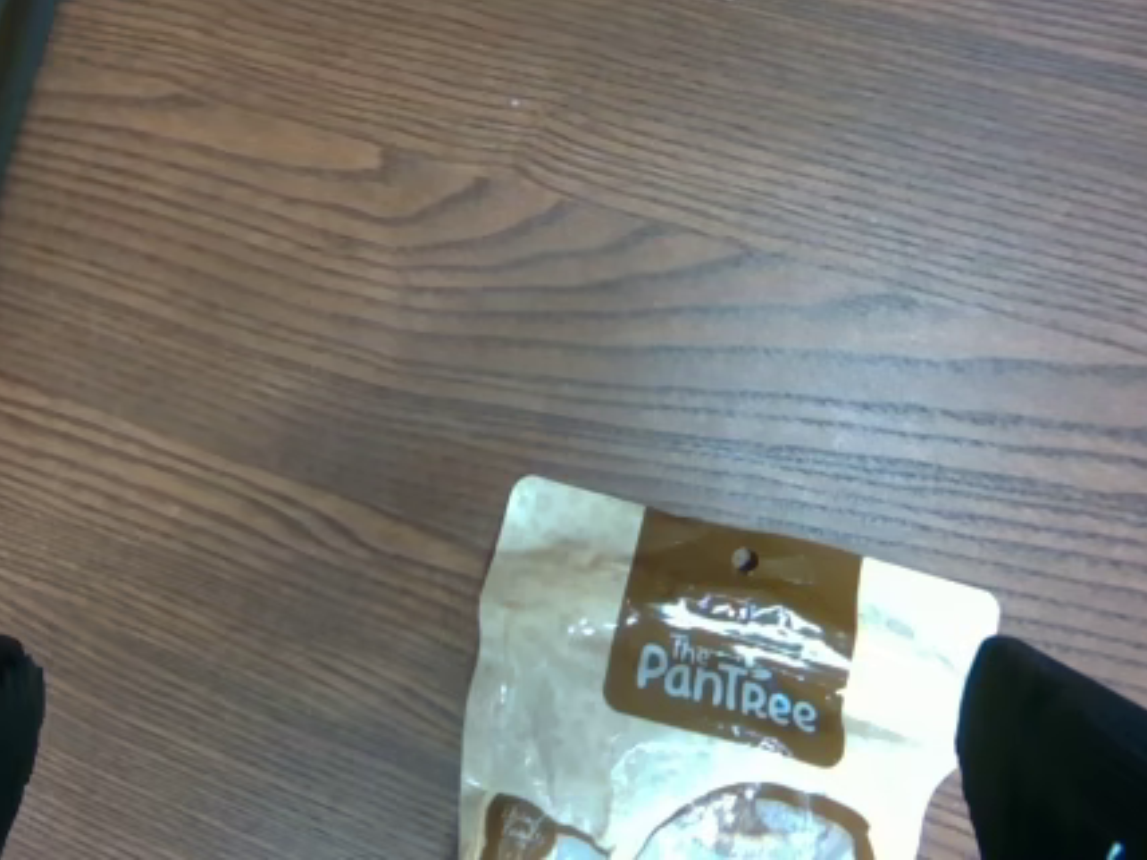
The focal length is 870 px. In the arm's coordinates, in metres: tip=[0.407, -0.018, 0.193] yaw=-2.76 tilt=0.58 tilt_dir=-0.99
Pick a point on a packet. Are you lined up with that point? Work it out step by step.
Packet: pixel (716, 687)
Spot straight below the gripper: (557, 550)
Error right in the image ≈ 0.050 m
Error up in the image ≈ -0.039 m
Image right, in the arm's axes = (cos(yaw), sin(yaw)) = (cos(-2.76), sin(-2.76)) = (-0.928, -0.372)
Image up, in the arm's axes = (-sin(yaw), cos(yaw)) = (0.372, -0.928)
Move = error right × image right + error up × image up = 0.050 × (-0.928, -0.372) + (-0.039) × (0.372, -0.928) = (-0.061, 0.018) m
Target = tip + move = (0.407, -0.018) + (-0.061, 0.018) = (0.346, 0.000) m
Distance to move = √((-0.061)² + 0.018²) = 0.064 m
Lined up (within 0.02 m)? 0.064 ≥ 0.02, so no
